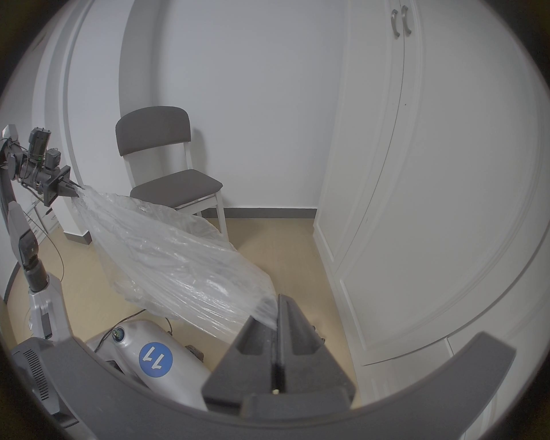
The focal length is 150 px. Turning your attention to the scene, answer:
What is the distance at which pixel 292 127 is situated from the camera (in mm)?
787

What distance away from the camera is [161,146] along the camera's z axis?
0.758 m

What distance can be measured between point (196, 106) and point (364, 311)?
4.098ft

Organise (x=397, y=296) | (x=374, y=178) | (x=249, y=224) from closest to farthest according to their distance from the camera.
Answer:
(x=397, y=296) < (x=374, y=178) < (x=249, y=224)

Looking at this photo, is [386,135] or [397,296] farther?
[386,135]

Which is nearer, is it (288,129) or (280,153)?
(288,129)

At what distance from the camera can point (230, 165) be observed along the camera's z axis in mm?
903

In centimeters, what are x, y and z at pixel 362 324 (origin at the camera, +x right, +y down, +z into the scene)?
(29.9, 35.7, 39.4)

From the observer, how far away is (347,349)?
1.476 feet

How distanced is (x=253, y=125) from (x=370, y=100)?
0.630 metres

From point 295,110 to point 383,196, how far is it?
70.3cm

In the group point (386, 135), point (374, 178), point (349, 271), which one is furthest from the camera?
point (349, 271)

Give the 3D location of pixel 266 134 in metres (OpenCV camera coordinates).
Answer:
(-0.050, -0.509, 0.808)

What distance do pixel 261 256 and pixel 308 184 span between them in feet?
1.922

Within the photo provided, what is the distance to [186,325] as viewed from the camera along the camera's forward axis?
0.490 m

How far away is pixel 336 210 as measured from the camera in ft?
2.120

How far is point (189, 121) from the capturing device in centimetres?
63.7

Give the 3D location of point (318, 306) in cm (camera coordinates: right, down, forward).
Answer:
(20.4, 40.4, 61.7)

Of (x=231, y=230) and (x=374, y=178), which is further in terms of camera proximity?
(x=231, y=230)

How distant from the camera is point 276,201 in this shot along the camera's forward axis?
1.084m

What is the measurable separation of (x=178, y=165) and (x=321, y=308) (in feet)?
3.896

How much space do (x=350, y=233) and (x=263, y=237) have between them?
1.929 ft

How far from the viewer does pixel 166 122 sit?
0.553 meters
